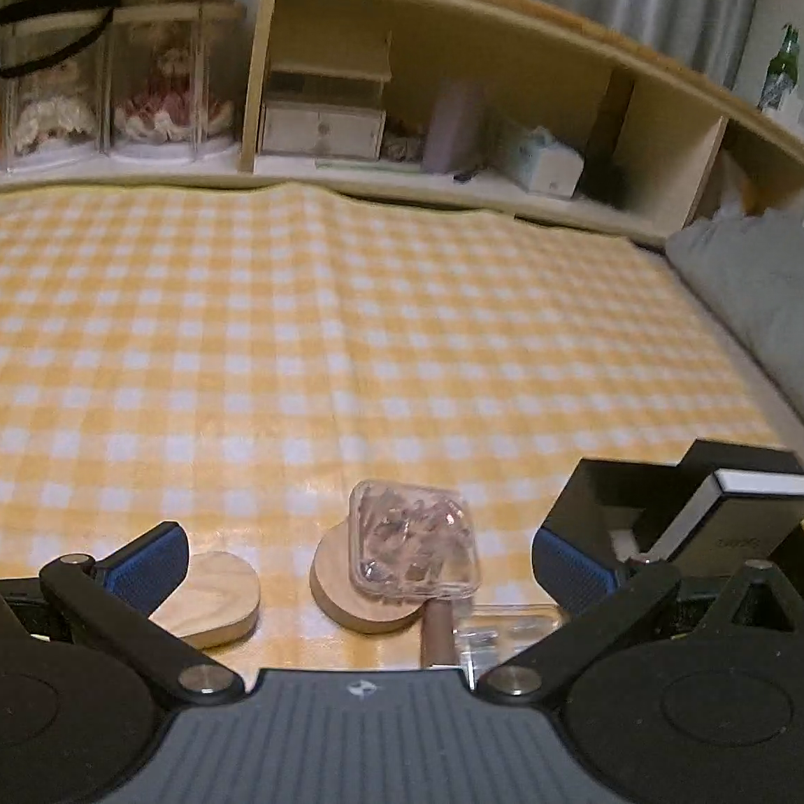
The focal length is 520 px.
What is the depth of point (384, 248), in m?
0.552
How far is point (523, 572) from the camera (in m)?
0.313
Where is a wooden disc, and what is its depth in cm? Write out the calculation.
Location: (354, 595)
Endpoints: (317, 547), (391, 633)
Size in the image = √((391 − 317)² + (633 − 547)²) = 113 px
Actual size ≈ 6.3 cm
Distance from the camera = focal length × actual size / size in the image = 520 × 6.3 / 113 = 29.0 cm
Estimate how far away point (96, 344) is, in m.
0.371
